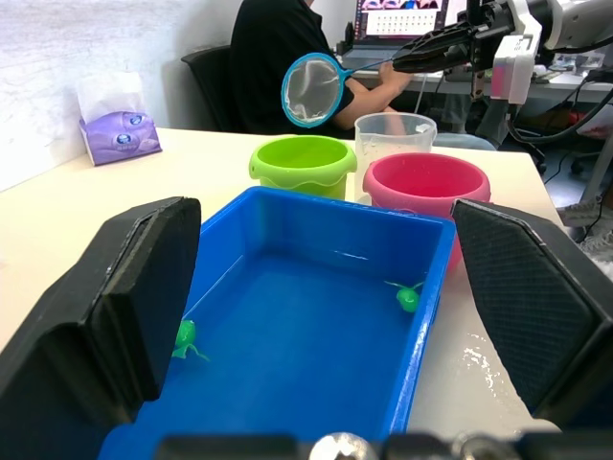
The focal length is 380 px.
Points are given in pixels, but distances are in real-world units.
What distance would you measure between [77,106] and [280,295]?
617mm

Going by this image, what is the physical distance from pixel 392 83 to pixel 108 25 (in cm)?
71.8

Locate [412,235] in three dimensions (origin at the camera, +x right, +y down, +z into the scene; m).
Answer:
(0.090, 0.007, 0.317)

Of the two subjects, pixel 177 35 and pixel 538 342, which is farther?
pixel 177 35

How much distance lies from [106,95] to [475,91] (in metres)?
0.623

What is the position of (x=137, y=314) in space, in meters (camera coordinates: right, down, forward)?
(-0.027, 0.014, 0.061)

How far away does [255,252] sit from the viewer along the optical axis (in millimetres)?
384

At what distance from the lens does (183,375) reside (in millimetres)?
271

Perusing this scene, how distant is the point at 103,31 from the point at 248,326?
74.3 cm

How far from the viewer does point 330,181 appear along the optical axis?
0.384 meters

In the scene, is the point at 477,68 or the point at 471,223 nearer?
the point at 471,223

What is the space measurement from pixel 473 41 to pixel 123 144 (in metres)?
0.593

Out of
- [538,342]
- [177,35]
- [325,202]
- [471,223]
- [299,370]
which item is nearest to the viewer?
[538,342]

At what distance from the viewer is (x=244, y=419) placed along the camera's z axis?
9.50 inches

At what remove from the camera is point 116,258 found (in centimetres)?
6.4

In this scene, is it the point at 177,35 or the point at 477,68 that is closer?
the point at 477,68

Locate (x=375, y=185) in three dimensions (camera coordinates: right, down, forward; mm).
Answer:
(66, -39, 353)

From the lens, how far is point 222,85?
38.82 inches

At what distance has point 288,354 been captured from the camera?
0.285 meters

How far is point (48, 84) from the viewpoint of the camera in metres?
0.660

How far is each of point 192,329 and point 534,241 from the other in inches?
10.03

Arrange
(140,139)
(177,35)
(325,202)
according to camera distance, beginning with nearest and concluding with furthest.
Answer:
(325,202) → (140,139) → (177,35)

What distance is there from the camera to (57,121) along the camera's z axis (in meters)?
0.680
